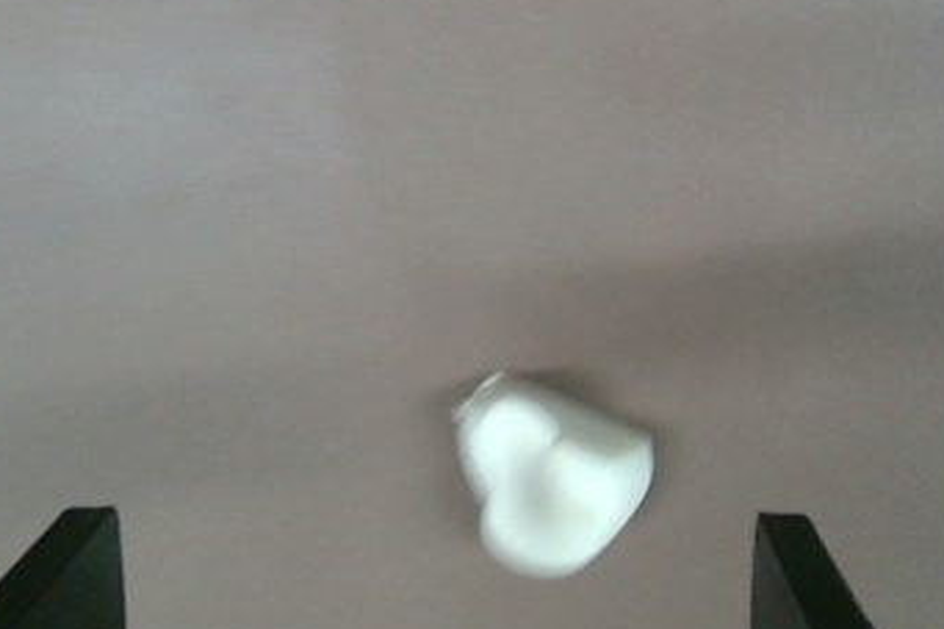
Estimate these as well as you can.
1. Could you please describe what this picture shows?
A small, pale, rounded lump lies on a plain greyish-brown surface, with two dark gripper fingers visible at the bottom corners.
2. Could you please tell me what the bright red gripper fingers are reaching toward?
The gripper fingers are black, not red; they're on either side of a whitish lump.
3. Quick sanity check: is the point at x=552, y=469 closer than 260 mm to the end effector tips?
yes
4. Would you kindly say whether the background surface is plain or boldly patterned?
Plain, with faint shadows.
